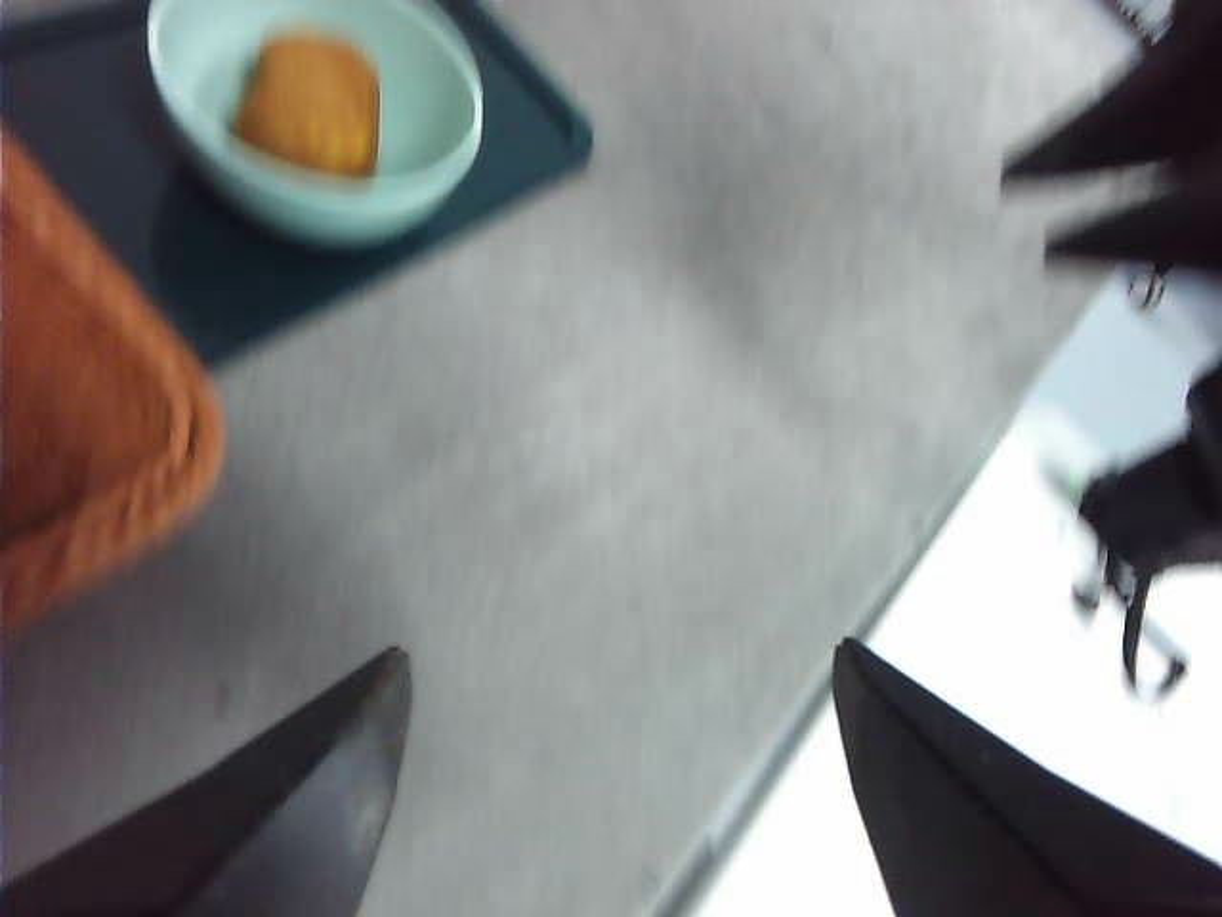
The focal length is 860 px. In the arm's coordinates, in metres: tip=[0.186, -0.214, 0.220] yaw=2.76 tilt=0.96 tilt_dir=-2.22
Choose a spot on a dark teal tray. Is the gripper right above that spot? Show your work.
Dark teal tray: pixel (79, 96)
Going straight down, the gripper lands at: (406, 858)
Error right in the image ~ -0.171 m
Error up in the image ~ 0.268 m
Image right, in the arm's axes = (cos(yaw), sin(yaw)) = (cos(2.76), sin(2.76)) = (-0.928, 0.372)
Image up, in the arm's axes = (-sin(yaw), cos(yaw)) = (-0.372, -0.928)
Move = error right * image right + error up * image up = -0.171 * (-0.928, 0.372) + 0.268 * (-0.372, -0.928) = (0.059, -0.312) m
Goal = tip + move = (0.186, -0.214) + (0.059, -0.312) = (0.245, -0.526) m
Distance to move = sqrt(0.059**2 + (-0.312)**2) = 0.318 m
Lined up (within 0.02 m)? 0.318 >= 0.02, so no
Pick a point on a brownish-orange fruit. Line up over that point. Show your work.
Brownish-orange fruit: pixel (312, 106)
Going straight down, the gripper lands at: (406, 858)
Error right in the image ~ -0.082 m
Error up in the image ~ 0.262 m
Image right, in the arm's axes = (cos(yaw), sin(yaw)) = (cos(2.76), sin(2.76)) = (-0.928, 0.372)
Image up, in the arm's axes = (-sin(yaw), cos(yaw)) = (-0.372, -0.928)
Move = error right * image right + error up * image up = -0.082 * (-0.928, 0.372) + 0.262 * (-0.372, -0.928) = (-0.021, -0.274) m
Goal = tip + move = (0.186, -0.214) + (-0.021, -0.274) = (0.165, -0.488) m
Distance to move = sqrt((-0.021)**2 + (-0.274)**2) = 0.275 m
Already lined up (within 0.02 m)? 0.275 >= 0.02, so no
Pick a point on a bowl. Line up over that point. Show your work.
Bowl: pixel (205, 42)
Going straight down, the gripper lands at: (406, 858)
Error right in the image ~ -0.127 m
Error up in the image ~ 0.287 m
Image right, in the arm's axes = (cos(yaw), sin(yaw)) = (cos(2.76), sin(2.76)) = (-0.928, 0.372)
Image up, in the arm's axes = (-sin(yaw), cos(yaw)) = (-0.372, -0.928)
Move = error right * image right + error up * image up = -0.127 * (-0.928, 0.372) + 0.287 * (-0.372, -0.928) = (0.011, -0.314) m
Goal = tip + move = (0.186, -0.214) + (0.011, -0.314) = (0.197, -0.528) m
Distance to move = sqrt(0.011**2 + (-0.314)**2) = 0.314 m
Already lined up (within 0.02 m)? 0.314 >= 0.02, so no
